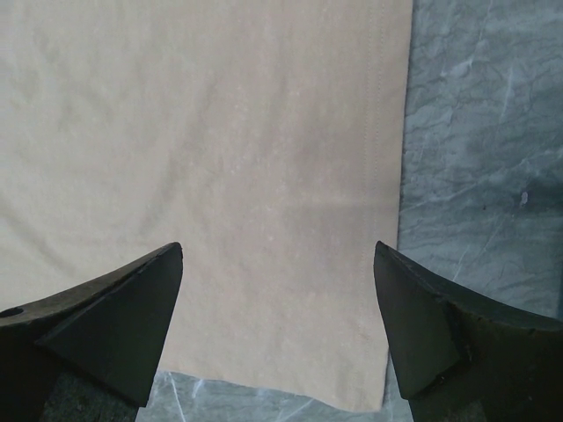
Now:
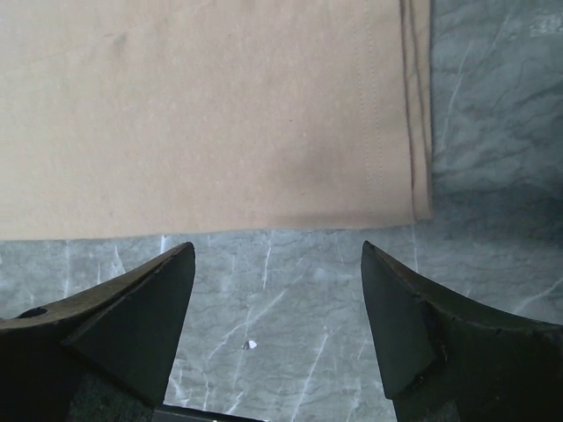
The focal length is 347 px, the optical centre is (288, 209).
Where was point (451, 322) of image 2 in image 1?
on the gripper
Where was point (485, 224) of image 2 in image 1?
hidden
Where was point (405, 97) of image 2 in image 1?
hidden
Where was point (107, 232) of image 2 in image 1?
hidden
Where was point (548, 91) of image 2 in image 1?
[521, 283]
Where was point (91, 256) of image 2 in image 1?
hidden
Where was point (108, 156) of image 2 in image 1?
hidden
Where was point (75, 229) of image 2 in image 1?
hidden
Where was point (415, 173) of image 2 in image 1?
hidden
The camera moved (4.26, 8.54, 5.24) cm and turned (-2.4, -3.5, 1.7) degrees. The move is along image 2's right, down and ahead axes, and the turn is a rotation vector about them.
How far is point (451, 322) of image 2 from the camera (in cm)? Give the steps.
In image 1: it moves with the camera, so can't triangulate
Depth by eye ≈ 6.8 cm
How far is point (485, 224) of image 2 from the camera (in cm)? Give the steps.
In image 1: hidden, so can't triangulate
Depth by eye ≈ 17.8 cm
